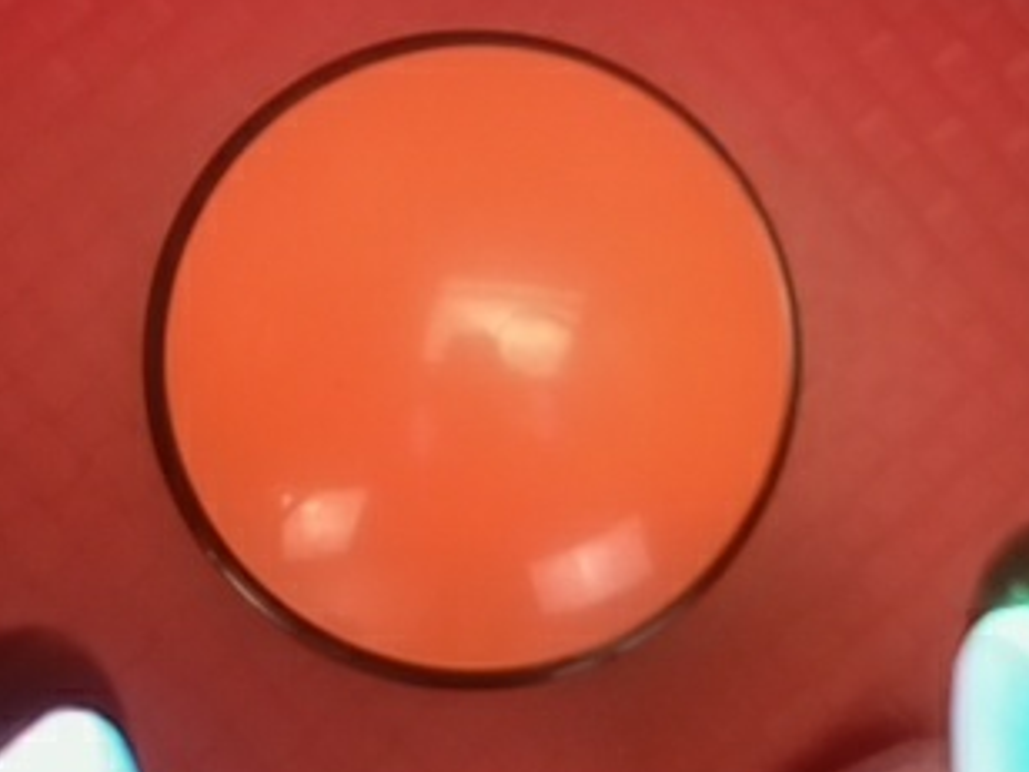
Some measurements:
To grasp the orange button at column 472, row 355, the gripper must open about 7.3 centimetres.
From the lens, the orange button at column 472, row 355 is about 12.3 centimetres away.
